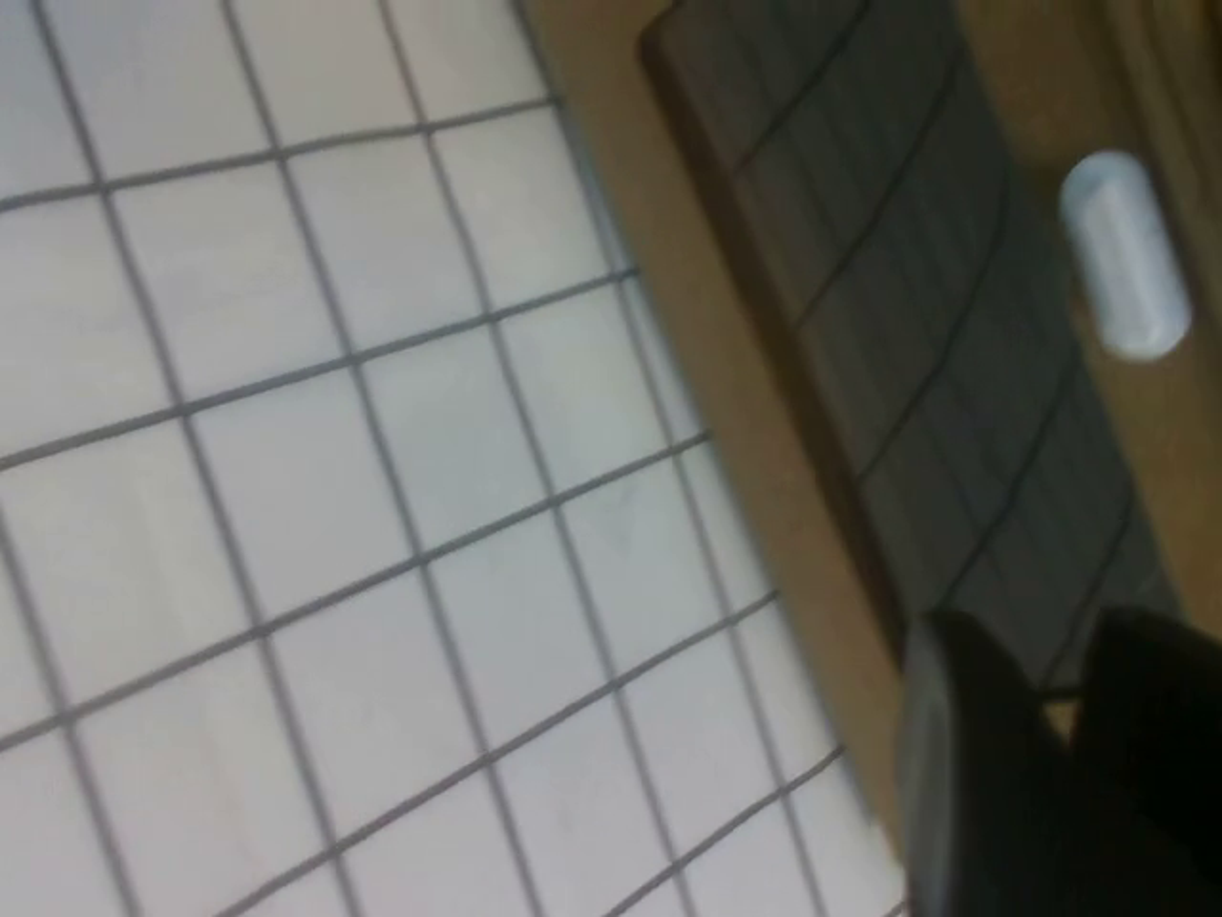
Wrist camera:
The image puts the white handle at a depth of 214 mm.
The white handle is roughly 18 mm across.
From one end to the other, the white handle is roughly 40 mm.
